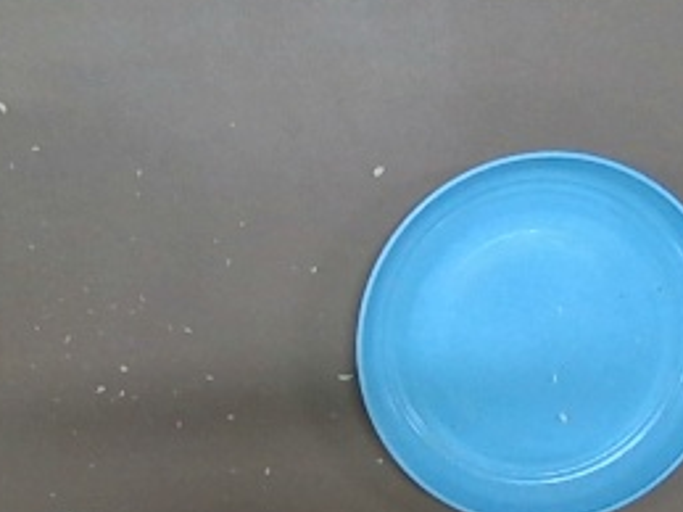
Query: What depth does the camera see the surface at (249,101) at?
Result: 54.5 cm
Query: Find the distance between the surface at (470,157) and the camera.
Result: 55.1 cm
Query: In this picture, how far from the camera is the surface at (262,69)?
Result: 54.4 cm
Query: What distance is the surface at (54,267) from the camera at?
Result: 54.8 cm
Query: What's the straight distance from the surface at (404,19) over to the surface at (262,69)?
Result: 7.8 cm
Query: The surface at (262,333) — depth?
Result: 55.5 cm
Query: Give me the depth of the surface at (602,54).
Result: 54.9 cm
